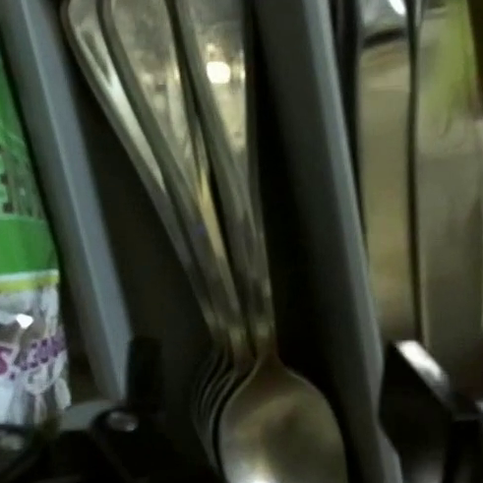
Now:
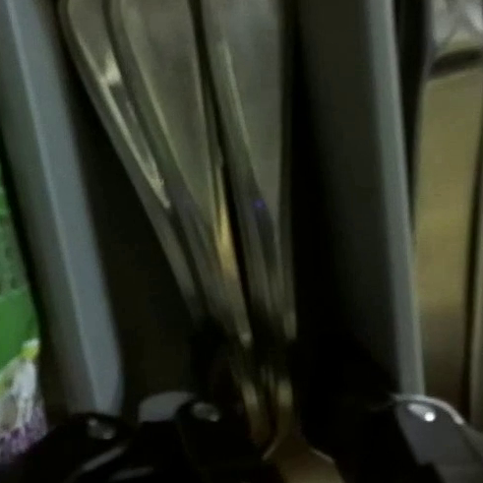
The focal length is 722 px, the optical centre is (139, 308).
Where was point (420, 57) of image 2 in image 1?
[354, 39]
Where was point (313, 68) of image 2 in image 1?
[271, 50]
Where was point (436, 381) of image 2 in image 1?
[392, 308]
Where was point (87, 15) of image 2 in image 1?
[84, 16]
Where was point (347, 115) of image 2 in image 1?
[299, 83]
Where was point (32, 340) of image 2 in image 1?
[55, 269]
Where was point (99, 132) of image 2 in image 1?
[100, 113]
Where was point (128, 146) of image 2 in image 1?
[124, 122]
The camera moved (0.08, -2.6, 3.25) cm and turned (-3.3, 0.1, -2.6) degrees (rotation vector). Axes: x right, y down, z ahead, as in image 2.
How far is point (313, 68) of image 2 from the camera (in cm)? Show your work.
Same point in image 1: (271, 50)
Lens distortion: small
Without the rotation = (271, 50) rotated by (3.3, -0.1, 2.6) degrees = (285, 9)
Parallax in y = 9 - 68 = -59 px
Pixels from centre = 9 - 308 = -299 px
Depth = (focal length × move down - pixels from centre × move ahead) / parallax = (722 × (-2.6) - (-299) × 3.25) / (-59) = (-1877.2 - (-971.75)) / (-59) = -905.45 / (-59) = 15.3 cm
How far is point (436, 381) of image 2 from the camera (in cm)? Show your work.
Same point in image 1: (392, 308)
Lens distortion: small
Without the rotation = (392, 308) rotated by (3.3, -0.1, 2.6) degrees = (392, 278)
Parallax in y = 278 - 381 = -103 px
Pixels from centre = 278 - 308 = -30 px
Depth = (focal length × move down - pixels from centre × move ahead) / parallax = (722 × (-2.6) - (-30) × 3.25) / (-103) = (-1877.2 - (-97.5)) / (-103) = -1779.7 / (-103) = 17.3 cm
